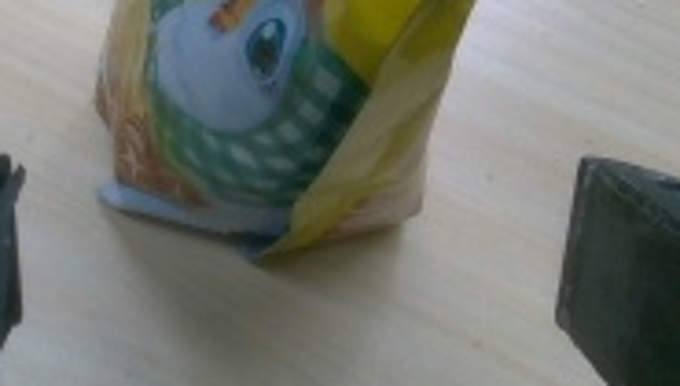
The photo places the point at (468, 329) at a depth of 7.3 inches.
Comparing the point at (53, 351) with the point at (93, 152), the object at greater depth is the point at (93, 152).
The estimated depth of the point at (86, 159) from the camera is 7.6 inches.
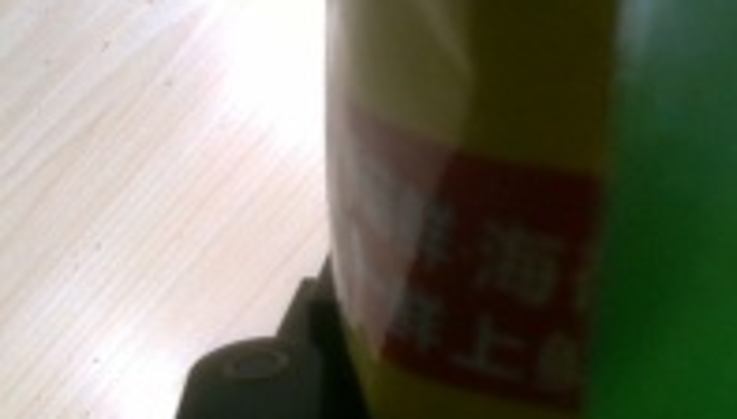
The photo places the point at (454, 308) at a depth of 2.4 inches.
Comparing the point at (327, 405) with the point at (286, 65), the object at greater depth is the point at (286, 65).
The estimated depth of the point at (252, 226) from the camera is 19.4 inches.
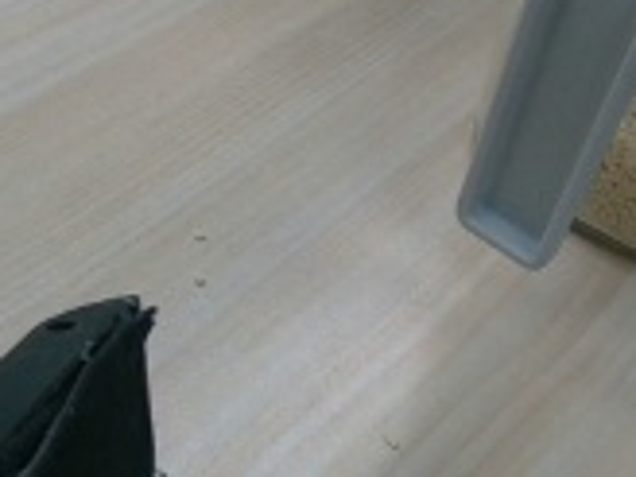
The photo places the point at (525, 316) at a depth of 7.4 inches.
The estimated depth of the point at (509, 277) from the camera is 7.6 inches.
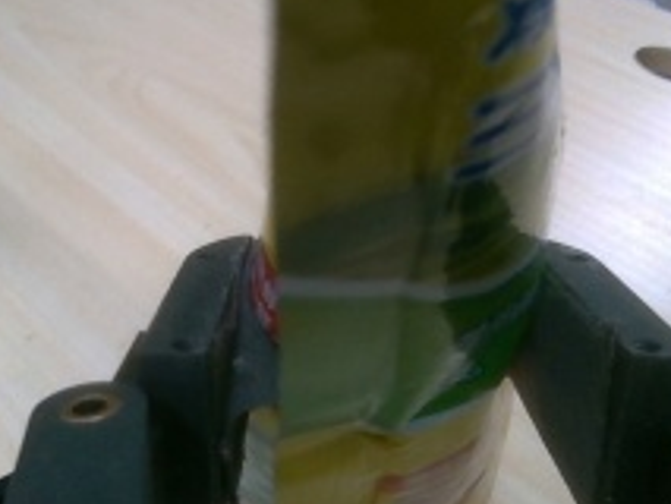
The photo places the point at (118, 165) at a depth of 11.1 inches.
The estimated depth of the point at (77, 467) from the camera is 2.4 inches.
